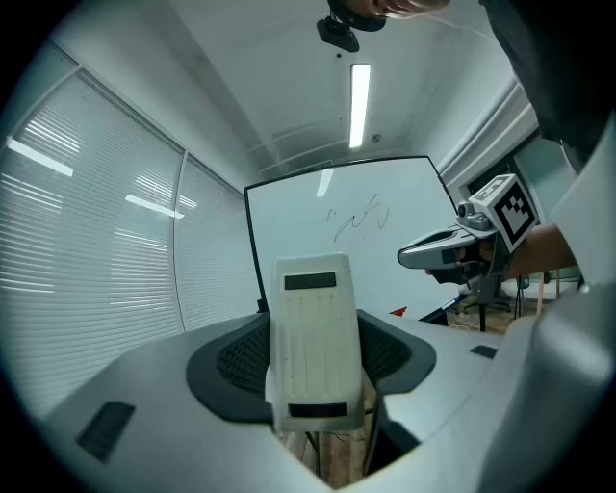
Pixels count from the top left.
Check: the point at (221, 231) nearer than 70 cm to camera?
no

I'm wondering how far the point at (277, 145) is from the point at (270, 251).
273.6 cm

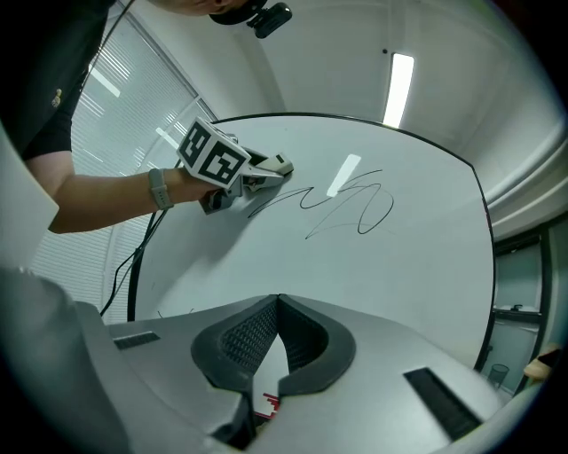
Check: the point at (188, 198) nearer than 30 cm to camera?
yes

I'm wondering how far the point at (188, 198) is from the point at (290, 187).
20.8 cm

